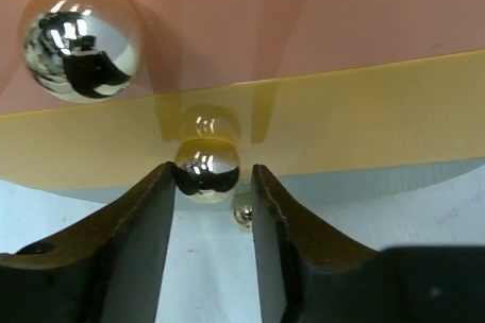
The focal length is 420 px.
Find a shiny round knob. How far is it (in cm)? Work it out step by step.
Pixel: (82, 27)
Endpoints: (23, 40), (140, 40)
Size in the image = 140 − 23 = 117 px
Real size ≈ 2.1 cm
Distance = focal length × real size ÷ size in the image = 420 × 2.1 ÷ 117 = 7.5 cm
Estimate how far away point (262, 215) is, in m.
0.105
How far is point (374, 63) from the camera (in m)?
0.101
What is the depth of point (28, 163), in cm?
17.1
